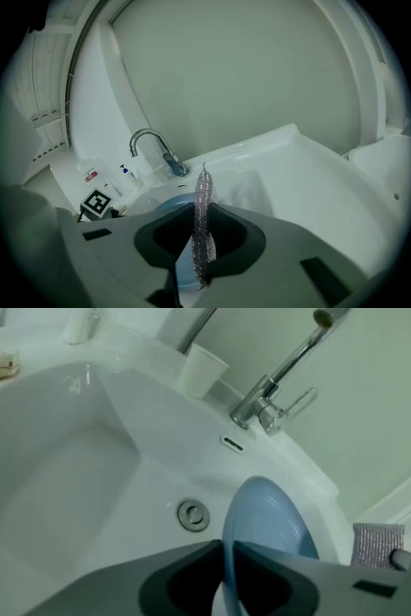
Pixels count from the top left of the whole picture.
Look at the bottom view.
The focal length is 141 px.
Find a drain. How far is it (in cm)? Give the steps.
Pixel: (192, 513)
Opposite edges: (180, 503), (205, 528)
Size in pixels = sqrt((205 - 180)^2 + (528 - 503)^2) = 35 px
True size: about 6.6 cm
Depth = focal length * true size / size in pixels = 141 * 6.6 / 35 = 26.6 cm
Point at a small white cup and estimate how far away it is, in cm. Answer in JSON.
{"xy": [203, 371], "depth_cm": 19.0}
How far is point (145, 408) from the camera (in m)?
0.20
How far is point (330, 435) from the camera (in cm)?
48.9
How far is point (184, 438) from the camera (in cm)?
24.2
